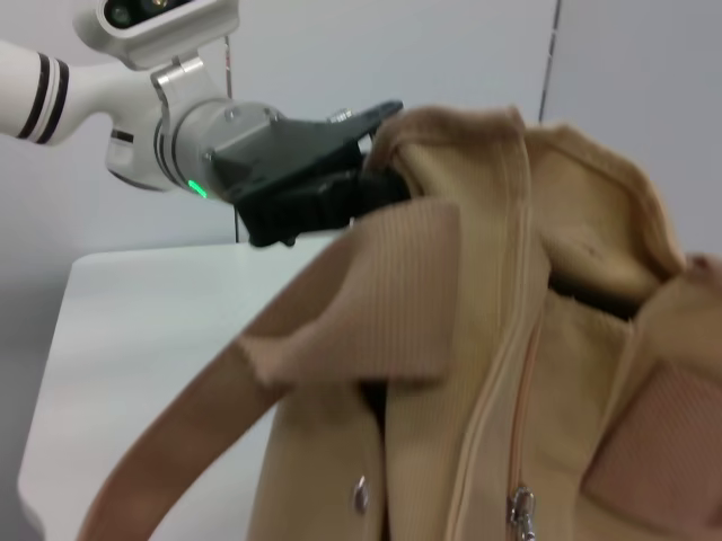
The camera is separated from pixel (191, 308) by 27.8 inches.
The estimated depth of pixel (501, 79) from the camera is 34.3 inches.
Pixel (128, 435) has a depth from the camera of 20.9 inches.
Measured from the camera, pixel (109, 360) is 24.4 inches away.
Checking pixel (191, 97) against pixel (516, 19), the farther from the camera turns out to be pixel (516, 19).
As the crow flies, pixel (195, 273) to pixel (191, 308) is 3.1 inches.
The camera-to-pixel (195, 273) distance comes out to 30.5 inches.
